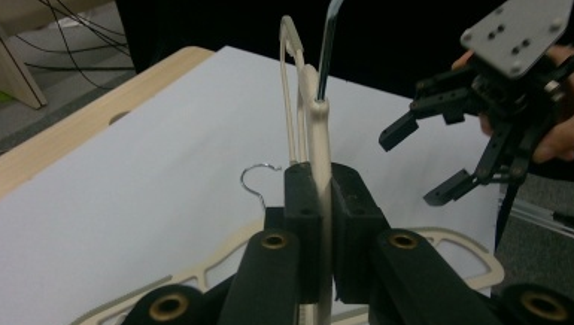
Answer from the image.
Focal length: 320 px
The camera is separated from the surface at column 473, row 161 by 428 millimeters.
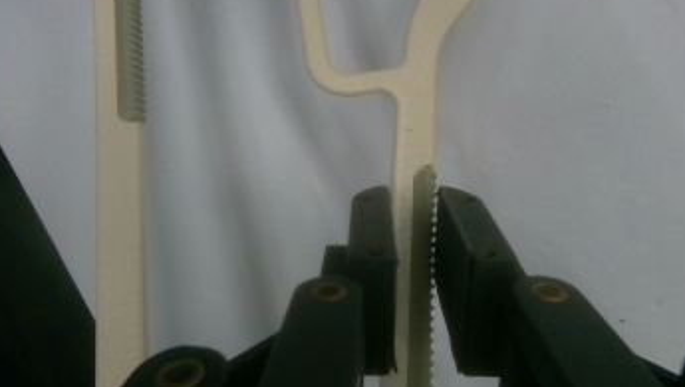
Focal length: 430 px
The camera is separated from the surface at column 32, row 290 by 151 millimeters.
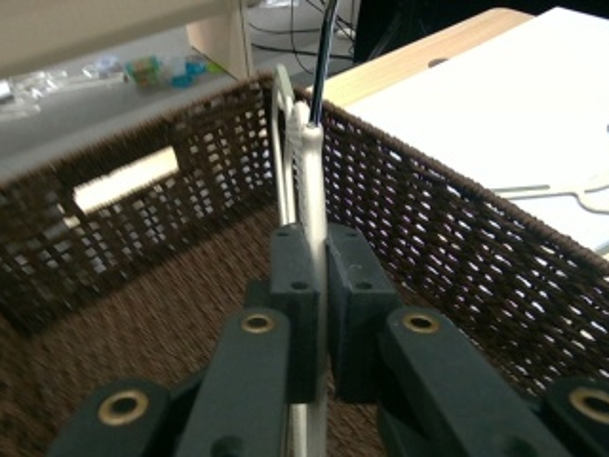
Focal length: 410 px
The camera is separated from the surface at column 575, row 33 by 628 millimeters.
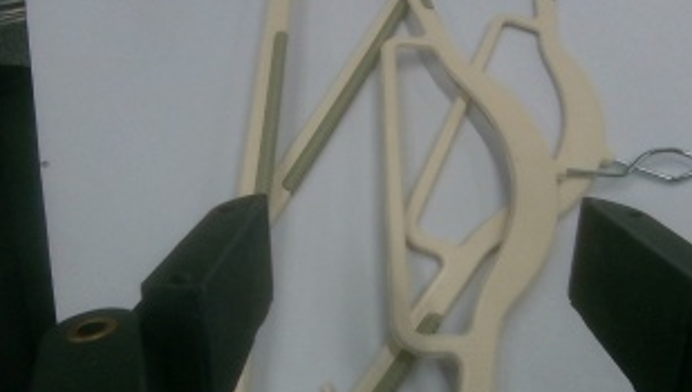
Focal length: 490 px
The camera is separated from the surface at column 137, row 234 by 193 millimeters.
